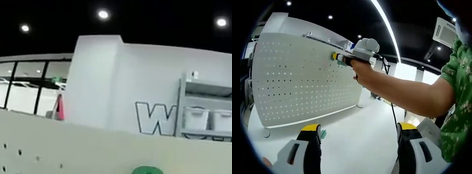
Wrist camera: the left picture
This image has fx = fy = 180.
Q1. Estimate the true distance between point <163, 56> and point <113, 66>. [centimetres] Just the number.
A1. 79

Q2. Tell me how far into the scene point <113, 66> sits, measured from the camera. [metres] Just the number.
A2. 2.66

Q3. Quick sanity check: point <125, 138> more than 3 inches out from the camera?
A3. Yes.

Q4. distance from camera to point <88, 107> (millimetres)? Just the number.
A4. 2547

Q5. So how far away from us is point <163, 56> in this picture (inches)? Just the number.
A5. 108

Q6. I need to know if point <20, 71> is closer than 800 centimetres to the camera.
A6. Yes.

